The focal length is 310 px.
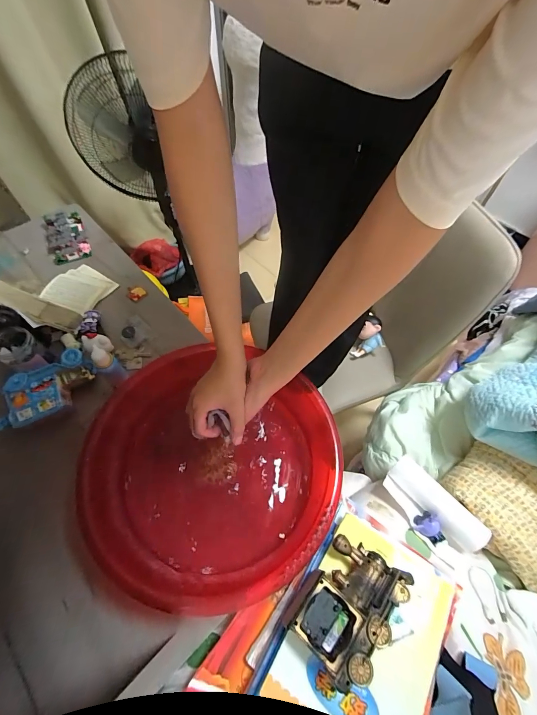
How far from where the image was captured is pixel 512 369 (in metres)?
0.621

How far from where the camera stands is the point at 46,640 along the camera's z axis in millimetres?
404

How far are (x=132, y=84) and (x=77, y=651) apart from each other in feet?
3.785

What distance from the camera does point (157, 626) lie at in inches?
16.19

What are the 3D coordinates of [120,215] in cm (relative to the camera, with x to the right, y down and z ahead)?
(-69.5, -66.7, 145.7)

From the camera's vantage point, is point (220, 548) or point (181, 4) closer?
point (181, 4)

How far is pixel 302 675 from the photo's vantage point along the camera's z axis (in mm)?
411

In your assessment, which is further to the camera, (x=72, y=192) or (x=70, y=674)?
(x=72, y=192)

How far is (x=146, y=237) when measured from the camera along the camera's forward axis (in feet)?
5.168

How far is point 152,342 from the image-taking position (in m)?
0.641

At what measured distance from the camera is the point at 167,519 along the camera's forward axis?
18.42 inches

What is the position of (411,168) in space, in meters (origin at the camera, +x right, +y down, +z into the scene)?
(0.103, -0.136, 0.223)

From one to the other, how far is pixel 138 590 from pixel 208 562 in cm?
10.2

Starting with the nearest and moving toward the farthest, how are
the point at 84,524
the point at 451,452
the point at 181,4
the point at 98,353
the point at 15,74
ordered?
the point at 181,4, the point at 84,524, the point at 98,353, the point at 451,452, the point at 15,74

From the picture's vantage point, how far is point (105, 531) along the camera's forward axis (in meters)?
0.386

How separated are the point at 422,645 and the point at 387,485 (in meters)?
0.226

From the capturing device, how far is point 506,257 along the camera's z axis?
2.139 feet

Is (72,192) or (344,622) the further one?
(72,192)

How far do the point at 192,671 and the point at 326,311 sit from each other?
53.5cm

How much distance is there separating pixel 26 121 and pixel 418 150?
1.473 metres

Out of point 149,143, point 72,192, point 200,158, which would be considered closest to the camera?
point 200,158

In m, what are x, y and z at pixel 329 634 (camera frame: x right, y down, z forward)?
(0.081, 0.370, 0.413)

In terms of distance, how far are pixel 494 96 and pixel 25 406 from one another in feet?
2.167
